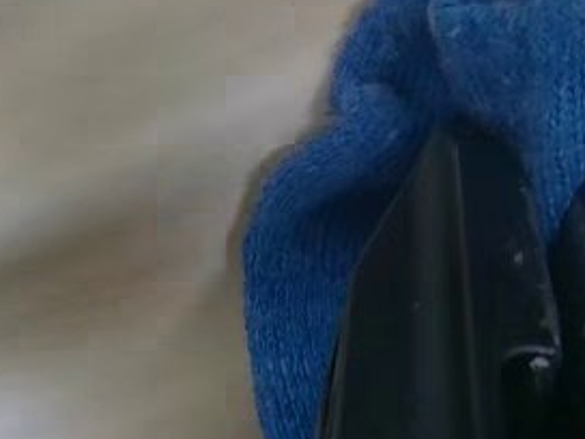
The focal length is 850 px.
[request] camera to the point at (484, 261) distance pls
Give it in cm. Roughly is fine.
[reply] It's 7 cm away.
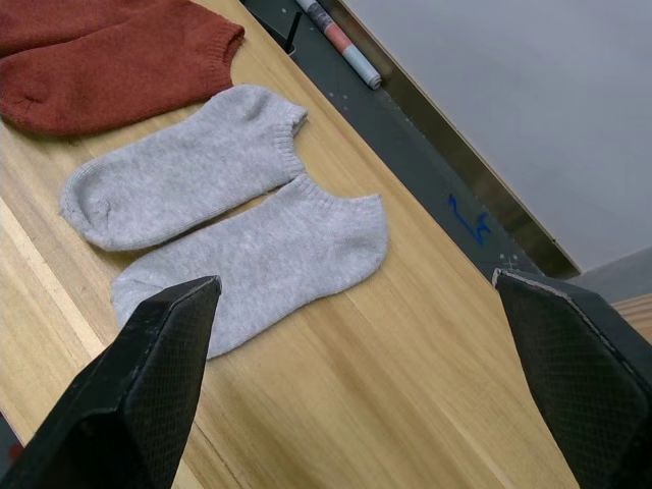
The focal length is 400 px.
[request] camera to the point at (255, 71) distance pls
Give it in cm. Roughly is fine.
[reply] It's 35 cm away.
